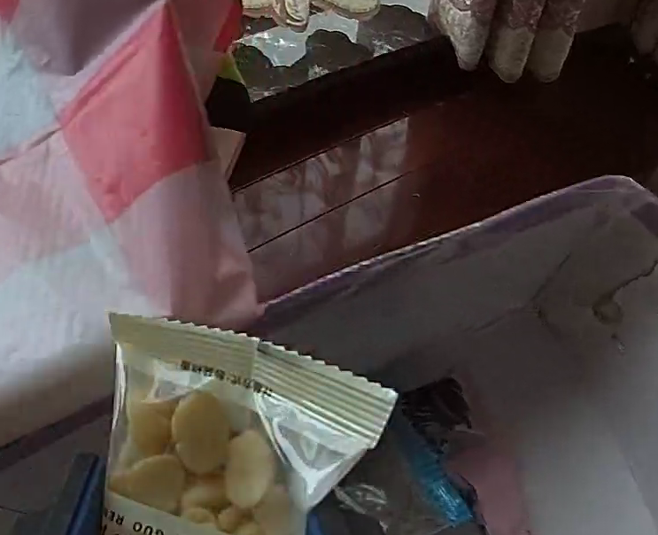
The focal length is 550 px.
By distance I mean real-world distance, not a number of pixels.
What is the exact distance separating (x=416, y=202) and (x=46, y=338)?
90.0 cm

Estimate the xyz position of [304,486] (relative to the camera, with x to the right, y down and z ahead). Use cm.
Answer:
(-0.4, 4.2, 9.9)

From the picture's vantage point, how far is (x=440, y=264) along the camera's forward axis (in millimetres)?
191

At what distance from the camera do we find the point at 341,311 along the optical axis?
0.18 meters

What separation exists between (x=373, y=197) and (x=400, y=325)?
76.8cm

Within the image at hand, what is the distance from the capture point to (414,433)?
236 millimetres

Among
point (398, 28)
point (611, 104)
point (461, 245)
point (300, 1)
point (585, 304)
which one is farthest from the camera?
point (611, 104)

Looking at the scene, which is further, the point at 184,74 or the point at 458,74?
the point at 458,74

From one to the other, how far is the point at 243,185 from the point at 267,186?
0.04 meters

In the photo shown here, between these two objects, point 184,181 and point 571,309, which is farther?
point 571,309

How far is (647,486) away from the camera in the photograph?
0.25 meters

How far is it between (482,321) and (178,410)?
0.684 feet

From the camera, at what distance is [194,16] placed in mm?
345

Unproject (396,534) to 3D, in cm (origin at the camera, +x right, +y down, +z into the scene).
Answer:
(3.2, 10.7, 20.5)

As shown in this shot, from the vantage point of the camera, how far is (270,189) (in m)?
0.97

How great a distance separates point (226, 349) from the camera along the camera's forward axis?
0.11m

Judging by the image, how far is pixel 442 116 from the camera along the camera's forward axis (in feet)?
3.59

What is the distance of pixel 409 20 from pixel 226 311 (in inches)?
42.13

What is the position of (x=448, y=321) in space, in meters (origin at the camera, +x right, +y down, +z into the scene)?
(0.058, 0.025, 0.257)

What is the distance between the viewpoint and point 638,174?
3.690 feet

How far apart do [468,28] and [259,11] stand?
382 millimetres

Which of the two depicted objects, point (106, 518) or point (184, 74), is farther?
point (184, 74)

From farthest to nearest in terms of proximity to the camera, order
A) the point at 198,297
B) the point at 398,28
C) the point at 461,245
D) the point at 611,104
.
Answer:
the point at 611,104, the point at 398,28, the point at 461,245, the point at 198,297
